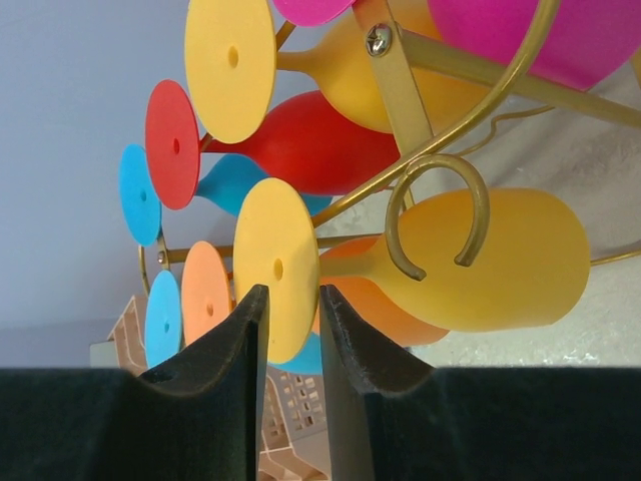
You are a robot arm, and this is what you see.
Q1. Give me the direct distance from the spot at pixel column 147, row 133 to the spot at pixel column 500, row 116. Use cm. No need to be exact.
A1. approx 35 centimetres

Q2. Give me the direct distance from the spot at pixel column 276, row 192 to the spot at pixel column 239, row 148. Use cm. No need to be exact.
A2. approx 13 centimetres

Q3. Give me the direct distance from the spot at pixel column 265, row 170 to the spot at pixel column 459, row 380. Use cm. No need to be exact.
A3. approx 27 centimetres

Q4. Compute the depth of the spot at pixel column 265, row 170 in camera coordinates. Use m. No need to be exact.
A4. Estimated at 0.30 metres.

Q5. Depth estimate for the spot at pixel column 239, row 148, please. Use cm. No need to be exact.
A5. Roughly 28 centimetres.

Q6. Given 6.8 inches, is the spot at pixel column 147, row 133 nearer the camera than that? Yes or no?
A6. No

